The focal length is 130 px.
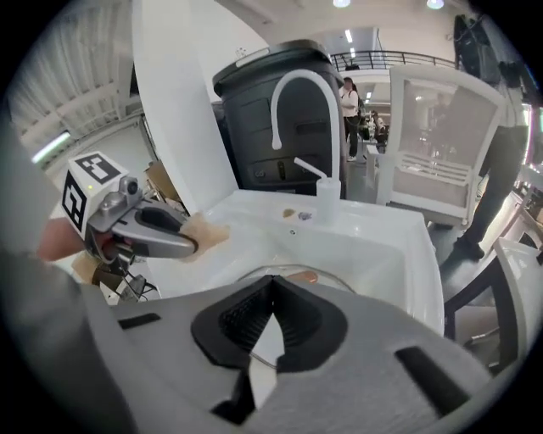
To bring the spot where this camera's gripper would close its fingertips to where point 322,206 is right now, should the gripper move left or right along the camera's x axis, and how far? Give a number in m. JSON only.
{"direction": "right", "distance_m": 0.122}

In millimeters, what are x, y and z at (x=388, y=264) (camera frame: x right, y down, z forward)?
(265, 121, 228)

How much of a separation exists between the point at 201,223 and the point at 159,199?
952 millimetres

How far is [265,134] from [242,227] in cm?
40.3

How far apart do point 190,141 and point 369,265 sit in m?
0.728

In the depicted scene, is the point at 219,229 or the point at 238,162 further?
the point at 238,162

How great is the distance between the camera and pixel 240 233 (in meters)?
0.461

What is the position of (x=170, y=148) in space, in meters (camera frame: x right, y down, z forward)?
(-0.384, -0.239, 0.368)

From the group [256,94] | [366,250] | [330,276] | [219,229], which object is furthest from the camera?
[256,94]

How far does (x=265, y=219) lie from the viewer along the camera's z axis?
426mm

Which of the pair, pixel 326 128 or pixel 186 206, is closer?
pixel 326 128

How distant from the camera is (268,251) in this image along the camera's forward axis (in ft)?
1.448

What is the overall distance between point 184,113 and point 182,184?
0.953ft

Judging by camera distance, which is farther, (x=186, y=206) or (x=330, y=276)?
(x=186, y=206)

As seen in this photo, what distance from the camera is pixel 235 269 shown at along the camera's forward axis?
0.355 meters

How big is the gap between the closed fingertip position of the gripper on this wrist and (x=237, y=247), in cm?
32.2

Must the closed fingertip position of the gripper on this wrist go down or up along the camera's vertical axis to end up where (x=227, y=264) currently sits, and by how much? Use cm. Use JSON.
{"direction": "down", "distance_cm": 10.3}

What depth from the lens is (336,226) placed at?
0.315 meters

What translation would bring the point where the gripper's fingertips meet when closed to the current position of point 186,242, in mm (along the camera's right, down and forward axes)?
(-99, -17, 28)

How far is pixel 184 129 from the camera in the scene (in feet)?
1.252

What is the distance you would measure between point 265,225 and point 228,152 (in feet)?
1.529

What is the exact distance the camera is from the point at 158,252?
0.373 ft

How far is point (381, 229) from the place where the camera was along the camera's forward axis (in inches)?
10.41

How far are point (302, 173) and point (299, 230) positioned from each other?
29.4 cm

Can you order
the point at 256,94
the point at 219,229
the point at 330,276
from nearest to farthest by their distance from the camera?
the point at 219,229 → the point at 330,276 → the point at 256,94

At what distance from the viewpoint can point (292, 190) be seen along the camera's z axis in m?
0.608

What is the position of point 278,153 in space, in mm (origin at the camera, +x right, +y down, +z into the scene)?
(18, -262, 526)
